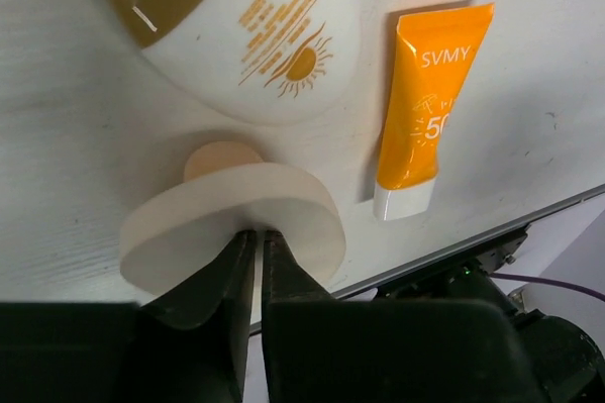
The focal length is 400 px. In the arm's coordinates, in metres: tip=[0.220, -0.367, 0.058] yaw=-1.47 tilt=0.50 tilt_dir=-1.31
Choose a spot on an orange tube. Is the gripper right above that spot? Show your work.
Orange tube: at (437, 42)
Where the gripper would land: (218, 172)
Gap right in the image ~ 0.093 m
Gap up in the image ~ 0.046 m
Image right, in the arm's axes = (cos(yaw), sin(yaw)) = (cos(-1.47), sin(-1.47)) = (0.101, -0.995)
Image up, in the arm's axes = (-sin(yaw), cos(yaw)) = (0.995, 0.101)
Move = gap right * image right + gap up * image up = 0.093 * (0.101, -0.995) + 0.046 * (0.995, 0.101) = (0.055, -0.088) m
Goal = tip + move = (0.220, -0.367) + (0.055, -0.088) = (0.275, -0.455) m
Length of the move = sqrt(0.055**2 + (-0.088)**2) = 0.104 m
Lined up (within 0.02 m)? 0.104 >= 0.02, so no
